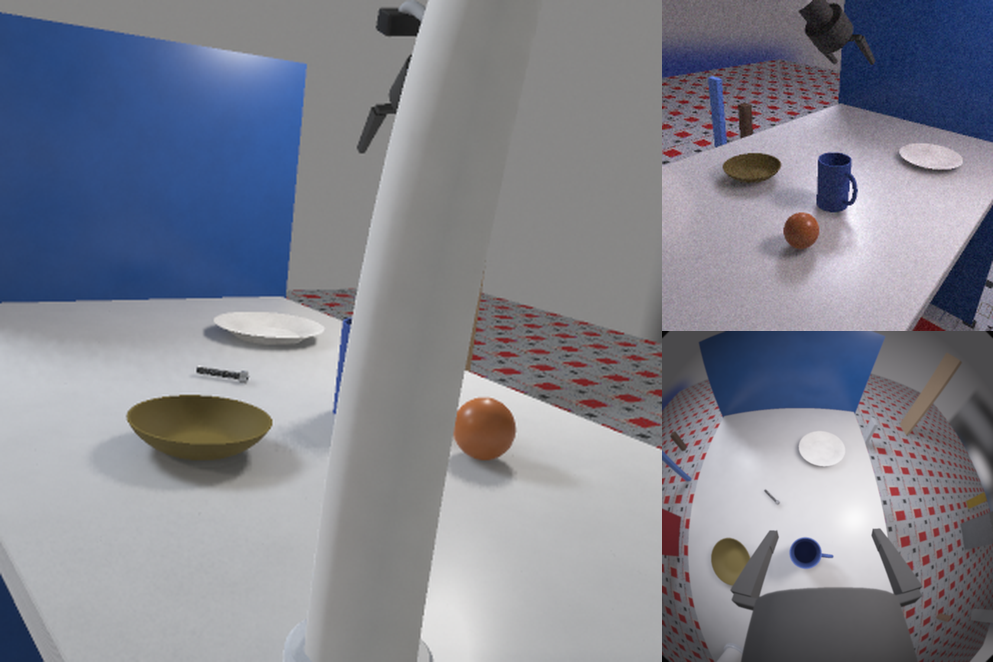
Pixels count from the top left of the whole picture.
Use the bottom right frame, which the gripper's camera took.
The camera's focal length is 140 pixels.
Query: For the bowl near (x=729, y=560), give the up-or-down offset from the gripper's boresight in the wrist image. Answer in a sentence.
Result: In the tool frame, the up-or-down offset from the tool line to the bowl near (x=729, y=560) is 0.242 m down.
Query: So how far away from us is the bowl near (x=729, y=560) in this picture? Answer in a sentence.
Result: From where the picture was taken, the bowl near (x=729, y=560) is about 0.337 m away.
Query: For alignment with the bowl near (x=729, y=560), is a left correction of the hand required?
Result: yep
